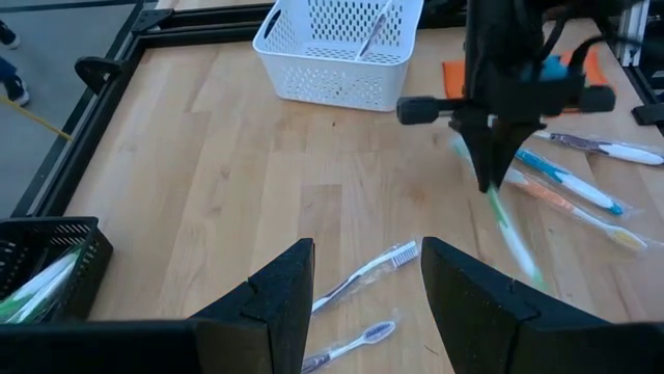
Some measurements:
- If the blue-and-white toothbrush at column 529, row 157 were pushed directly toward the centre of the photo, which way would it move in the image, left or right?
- left
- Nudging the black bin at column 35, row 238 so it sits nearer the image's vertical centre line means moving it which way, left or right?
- right
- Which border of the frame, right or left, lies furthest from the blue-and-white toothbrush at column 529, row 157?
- left
